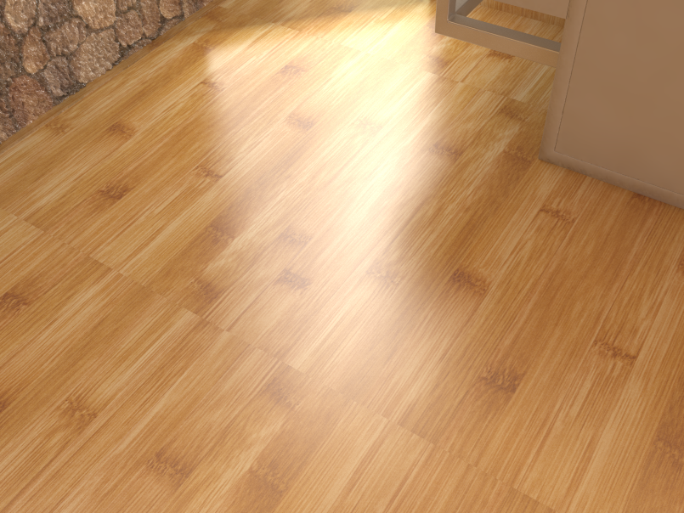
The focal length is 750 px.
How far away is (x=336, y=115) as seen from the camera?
164cm

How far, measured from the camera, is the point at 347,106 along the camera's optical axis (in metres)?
1.66

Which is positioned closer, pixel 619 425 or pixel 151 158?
pixel 619 425

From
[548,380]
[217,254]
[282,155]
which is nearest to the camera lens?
[548,380]

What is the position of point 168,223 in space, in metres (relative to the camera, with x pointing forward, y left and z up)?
(1.42, 0.33, 0.06)

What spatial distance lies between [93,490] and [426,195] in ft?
2.58

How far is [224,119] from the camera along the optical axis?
5.38 feet

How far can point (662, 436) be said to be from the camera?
1083 millimetres

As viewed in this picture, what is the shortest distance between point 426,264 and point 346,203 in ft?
0.71

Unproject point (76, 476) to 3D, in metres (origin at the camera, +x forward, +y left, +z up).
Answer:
(1.06, 0.38, -0.31)

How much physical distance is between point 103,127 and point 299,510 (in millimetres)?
992

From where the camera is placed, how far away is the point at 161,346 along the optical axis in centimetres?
122

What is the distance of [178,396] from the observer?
115cm

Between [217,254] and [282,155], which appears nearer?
[217,254]

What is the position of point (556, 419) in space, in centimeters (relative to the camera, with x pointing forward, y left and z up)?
(111, -31, -24)

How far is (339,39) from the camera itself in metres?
1.85

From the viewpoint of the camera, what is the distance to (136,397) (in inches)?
45.4

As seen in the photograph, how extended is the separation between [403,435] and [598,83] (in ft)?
2.33

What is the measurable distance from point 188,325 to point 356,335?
11.0 inches

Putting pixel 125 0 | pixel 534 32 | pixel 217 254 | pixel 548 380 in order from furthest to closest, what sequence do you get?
pixel 534 32, pixel 125 0, pixel 217 254, pixel 548 380

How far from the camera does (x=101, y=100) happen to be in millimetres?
1706

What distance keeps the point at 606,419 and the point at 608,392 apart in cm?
5

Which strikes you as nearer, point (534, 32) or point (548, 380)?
point (548, 380)
